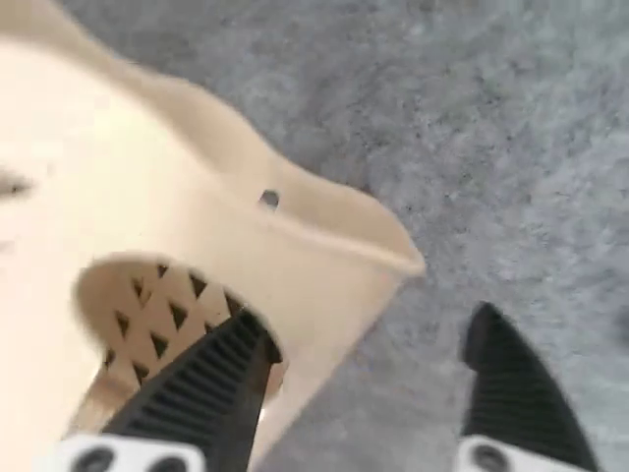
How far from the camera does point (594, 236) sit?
164 millimetres

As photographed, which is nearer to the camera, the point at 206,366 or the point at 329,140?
the point at 206,366

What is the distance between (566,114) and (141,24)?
14.5cm

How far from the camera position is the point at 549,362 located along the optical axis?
0.596ft

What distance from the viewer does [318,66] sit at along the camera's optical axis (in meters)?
0.150

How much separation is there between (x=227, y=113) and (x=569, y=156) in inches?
4.71

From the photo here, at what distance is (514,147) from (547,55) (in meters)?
0.031

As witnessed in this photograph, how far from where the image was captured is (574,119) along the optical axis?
0.499ft

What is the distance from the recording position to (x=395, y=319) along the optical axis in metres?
0.178

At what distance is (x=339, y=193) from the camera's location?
16.0 centimetres

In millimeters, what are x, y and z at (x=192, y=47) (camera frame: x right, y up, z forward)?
(-39, 61, 150)

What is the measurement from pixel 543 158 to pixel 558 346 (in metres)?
0.077

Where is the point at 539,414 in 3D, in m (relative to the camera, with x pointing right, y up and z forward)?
(0.043, -0.034, 0.084)

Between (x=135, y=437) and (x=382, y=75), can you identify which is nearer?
(x=135, y=437)

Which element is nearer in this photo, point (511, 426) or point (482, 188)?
point (511, 426)

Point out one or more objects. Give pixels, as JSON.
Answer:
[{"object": "basket", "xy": [296, 255]}]

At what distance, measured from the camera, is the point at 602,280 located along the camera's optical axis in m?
0.170

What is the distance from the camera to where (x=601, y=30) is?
0.144 m
